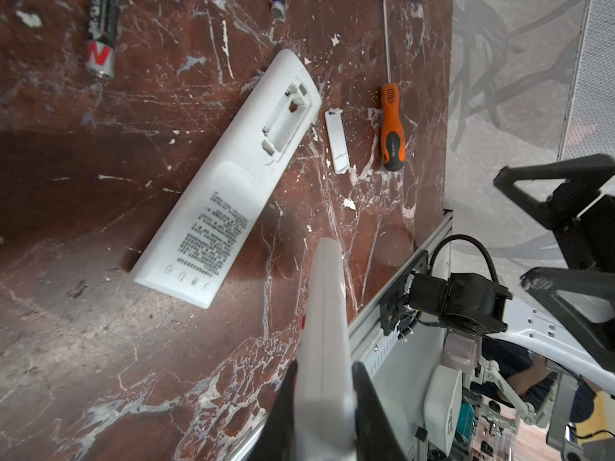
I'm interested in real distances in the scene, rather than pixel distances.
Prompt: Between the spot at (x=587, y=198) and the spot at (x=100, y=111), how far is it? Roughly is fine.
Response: 335 mm

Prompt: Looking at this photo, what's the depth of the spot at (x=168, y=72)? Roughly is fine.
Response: 156 mm

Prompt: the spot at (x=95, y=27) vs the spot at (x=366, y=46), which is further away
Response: the spot at (x=366, y=46)

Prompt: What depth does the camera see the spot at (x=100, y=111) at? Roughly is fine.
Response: 138 mm

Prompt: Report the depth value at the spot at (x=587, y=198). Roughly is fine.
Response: 190 mm

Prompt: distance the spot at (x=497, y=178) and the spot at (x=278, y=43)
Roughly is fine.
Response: 207 mm

